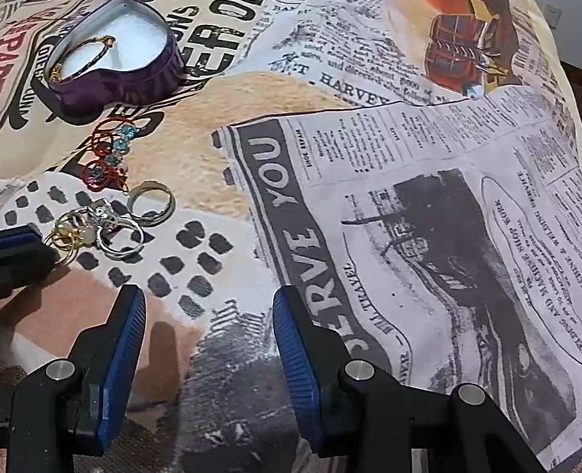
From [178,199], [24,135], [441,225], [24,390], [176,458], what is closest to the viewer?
[24,390]

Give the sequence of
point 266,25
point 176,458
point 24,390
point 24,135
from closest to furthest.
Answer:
point 24,390 < point 176,458 < point 24,135 < point 266,25

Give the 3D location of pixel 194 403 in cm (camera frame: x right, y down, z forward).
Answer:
(-3.0, 5.7, 11.9)

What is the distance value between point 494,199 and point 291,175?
0.135 m

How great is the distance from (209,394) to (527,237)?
20.5 centimetres

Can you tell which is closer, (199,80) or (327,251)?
(327,251)

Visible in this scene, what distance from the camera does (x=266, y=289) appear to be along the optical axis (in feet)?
0.503

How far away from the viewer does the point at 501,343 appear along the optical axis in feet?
0.549

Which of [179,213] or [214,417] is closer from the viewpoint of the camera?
[214,417]

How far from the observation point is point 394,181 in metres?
0.217

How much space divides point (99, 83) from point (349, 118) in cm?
17.1

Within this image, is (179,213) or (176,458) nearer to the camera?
(176,458)

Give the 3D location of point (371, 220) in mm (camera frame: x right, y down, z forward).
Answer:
(43, -8, 200)

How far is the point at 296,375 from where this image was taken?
0.091 m

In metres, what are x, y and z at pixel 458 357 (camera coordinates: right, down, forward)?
(0.076, 0.053, 0.154)

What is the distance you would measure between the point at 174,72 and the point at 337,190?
0.144 metres

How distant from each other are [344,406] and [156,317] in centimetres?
9.1

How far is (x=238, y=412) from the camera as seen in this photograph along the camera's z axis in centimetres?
11.8

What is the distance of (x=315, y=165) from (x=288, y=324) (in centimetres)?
11.5

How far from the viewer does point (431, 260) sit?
193 millimetres

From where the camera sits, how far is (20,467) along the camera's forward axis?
0.044 meters

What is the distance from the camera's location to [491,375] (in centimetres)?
15.7

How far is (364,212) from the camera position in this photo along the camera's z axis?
7.95 inches
